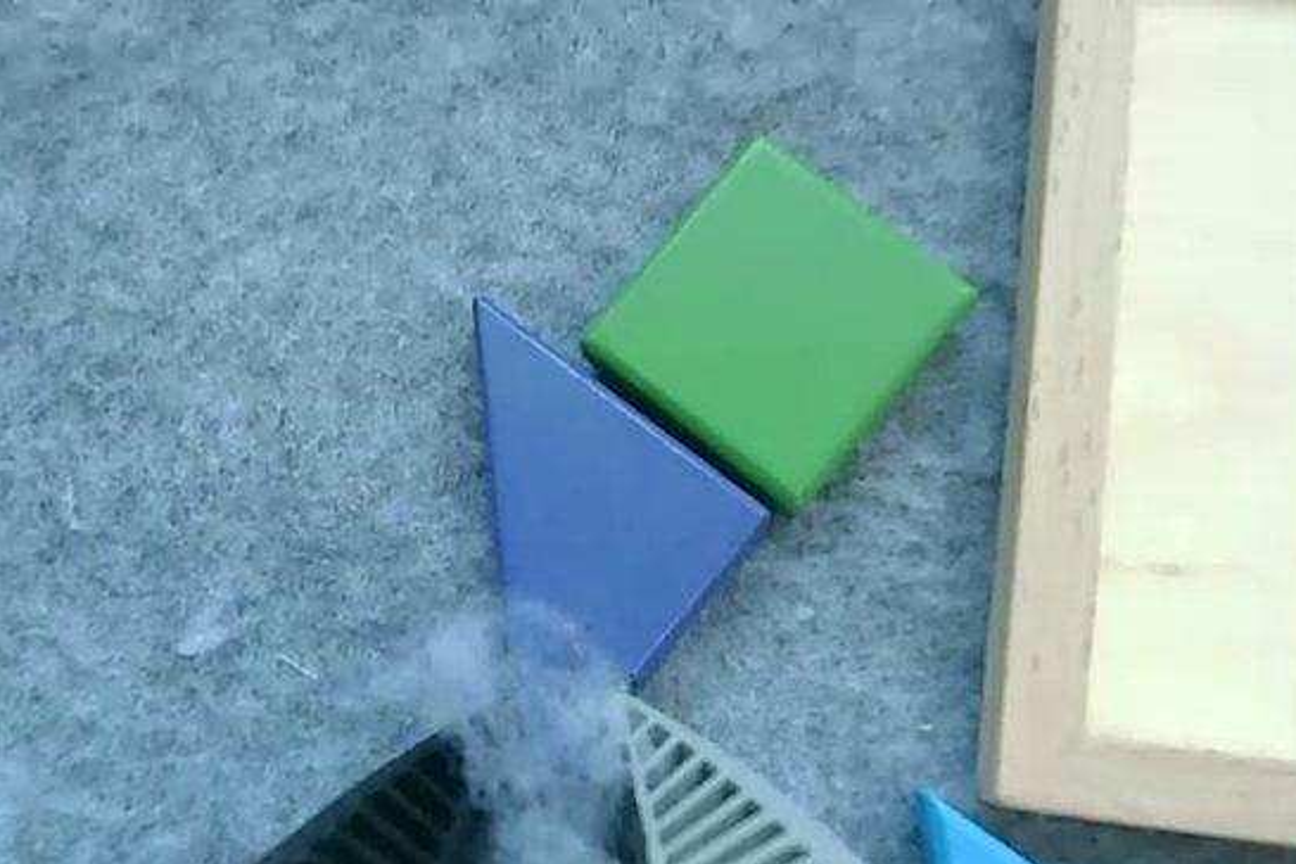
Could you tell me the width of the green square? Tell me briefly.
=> Around 3.3 cm across.
